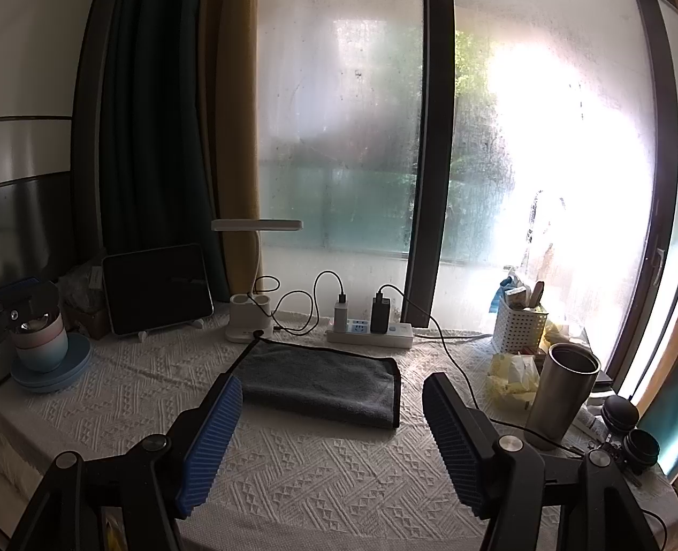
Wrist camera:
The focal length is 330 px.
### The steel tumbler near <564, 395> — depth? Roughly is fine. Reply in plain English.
14 inches or so.

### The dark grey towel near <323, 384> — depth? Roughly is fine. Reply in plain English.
21 inches or so.

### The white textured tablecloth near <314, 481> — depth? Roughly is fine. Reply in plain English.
14 inches or so.

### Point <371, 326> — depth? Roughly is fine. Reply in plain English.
27 inches or so.

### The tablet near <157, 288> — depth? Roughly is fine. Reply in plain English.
26 inches or so.

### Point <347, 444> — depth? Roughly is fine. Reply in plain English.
16 inches or so.

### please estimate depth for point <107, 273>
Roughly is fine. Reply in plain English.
The camera is 23 inches from point <107, 273>.

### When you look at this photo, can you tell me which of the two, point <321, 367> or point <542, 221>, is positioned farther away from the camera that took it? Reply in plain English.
Point <542, 221>, it's more distant.

